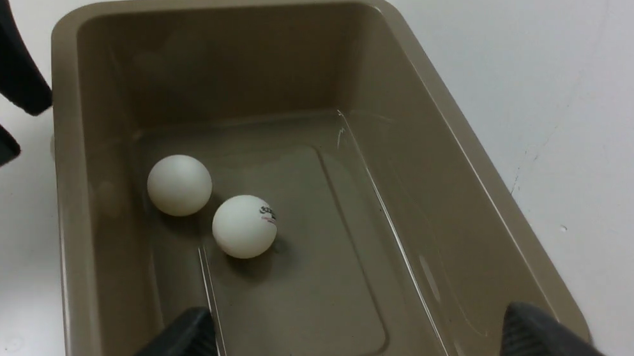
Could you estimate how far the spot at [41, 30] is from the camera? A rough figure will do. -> 48 cm.
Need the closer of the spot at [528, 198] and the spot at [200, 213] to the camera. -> The spot at [528, 198].
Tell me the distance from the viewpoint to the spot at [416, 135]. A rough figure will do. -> 36 cm.
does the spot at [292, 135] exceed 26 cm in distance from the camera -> Yes.
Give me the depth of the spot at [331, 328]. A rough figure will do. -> 34 cm.
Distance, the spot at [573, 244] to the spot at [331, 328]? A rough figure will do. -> 15 cm.
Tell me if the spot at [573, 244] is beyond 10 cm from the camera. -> Yes.
